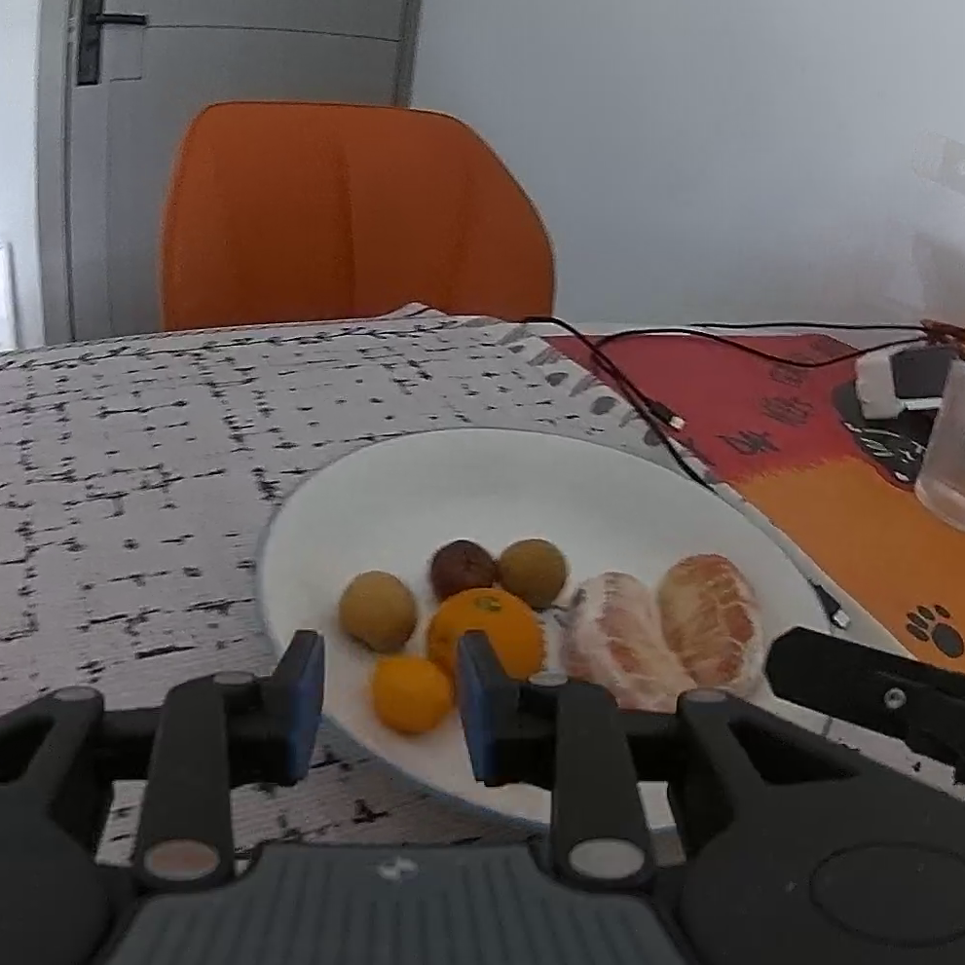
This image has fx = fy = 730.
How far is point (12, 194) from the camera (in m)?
1.342
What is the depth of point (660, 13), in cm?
89.1
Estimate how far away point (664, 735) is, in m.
0.093
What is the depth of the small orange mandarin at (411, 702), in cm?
22.0
